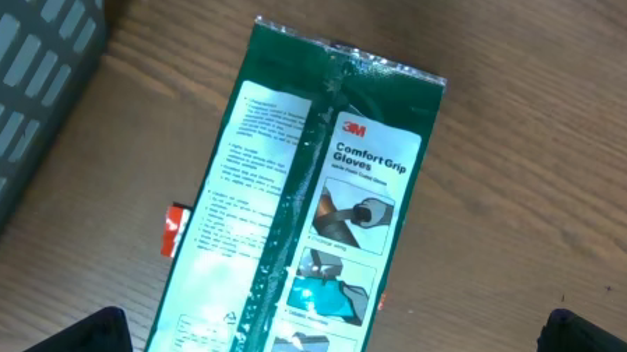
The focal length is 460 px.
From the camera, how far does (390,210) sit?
30.5 centimetres

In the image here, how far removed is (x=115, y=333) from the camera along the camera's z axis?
0.095m

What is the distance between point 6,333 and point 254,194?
0.183 meters

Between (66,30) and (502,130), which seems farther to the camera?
(502,130)

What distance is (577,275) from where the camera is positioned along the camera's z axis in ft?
1.087

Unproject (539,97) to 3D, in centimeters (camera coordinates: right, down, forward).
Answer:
(17.7, -6.2, 34.6)

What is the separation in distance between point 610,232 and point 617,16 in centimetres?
17.9

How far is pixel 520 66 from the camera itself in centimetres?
34.8

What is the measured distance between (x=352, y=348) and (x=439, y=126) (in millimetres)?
170

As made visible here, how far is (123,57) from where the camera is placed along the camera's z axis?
0.326 metres

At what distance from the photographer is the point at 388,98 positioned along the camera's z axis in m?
0.313

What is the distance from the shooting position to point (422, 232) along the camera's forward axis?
326 millimetres

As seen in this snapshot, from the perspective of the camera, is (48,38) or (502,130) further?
(502,130)

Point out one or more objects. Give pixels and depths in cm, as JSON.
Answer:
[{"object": "package", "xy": [316, 201], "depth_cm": 29.8}]

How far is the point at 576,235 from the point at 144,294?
31.5cm

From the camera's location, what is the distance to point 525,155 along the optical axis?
0.340 metres

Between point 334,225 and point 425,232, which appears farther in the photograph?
point 425,232

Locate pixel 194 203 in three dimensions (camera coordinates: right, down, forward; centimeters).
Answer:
(-7.7, 1.8, 30.0)
